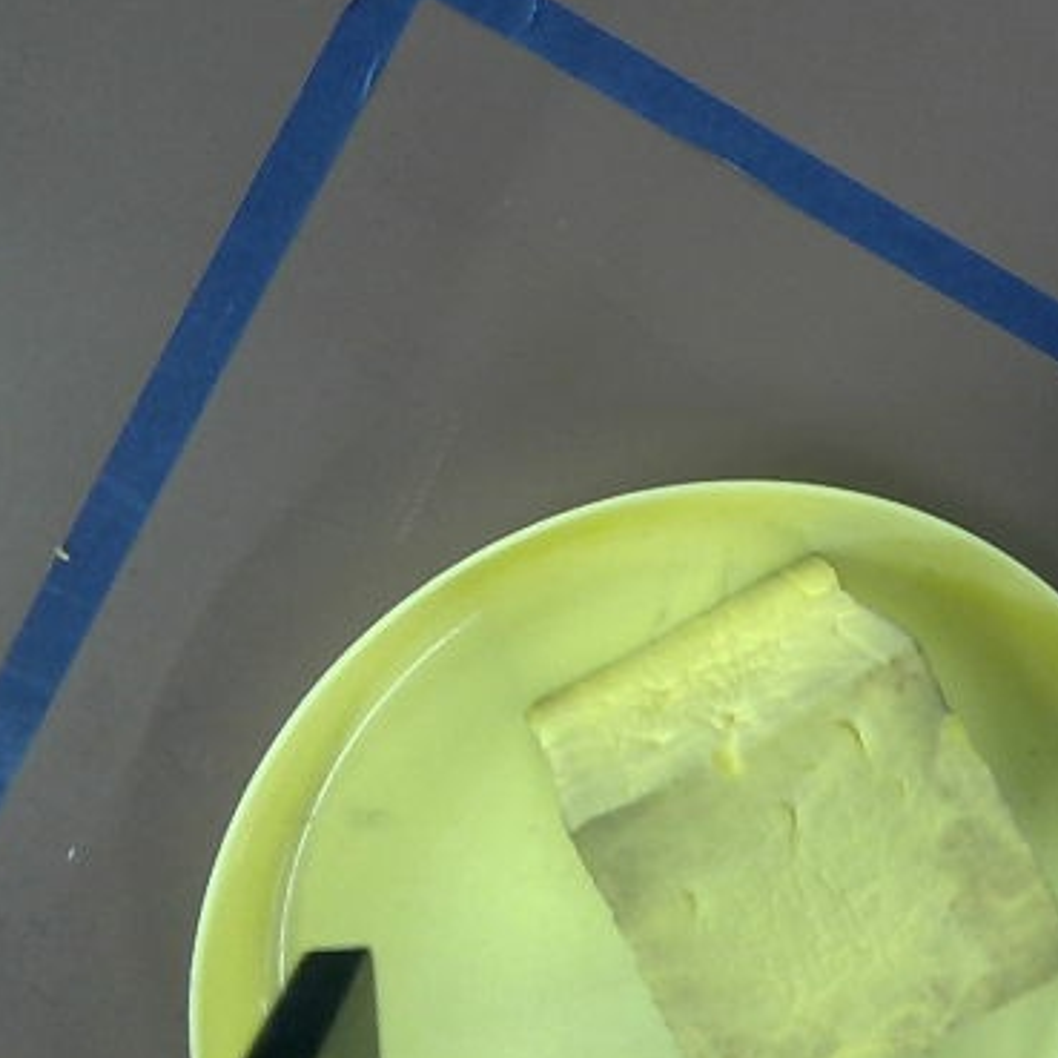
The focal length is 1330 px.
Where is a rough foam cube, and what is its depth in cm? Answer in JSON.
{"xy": [809, 893], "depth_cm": 19.4}
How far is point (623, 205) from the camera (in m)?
0.24
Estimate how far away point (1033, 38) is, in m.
0.25
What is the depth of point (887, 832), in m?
0.20
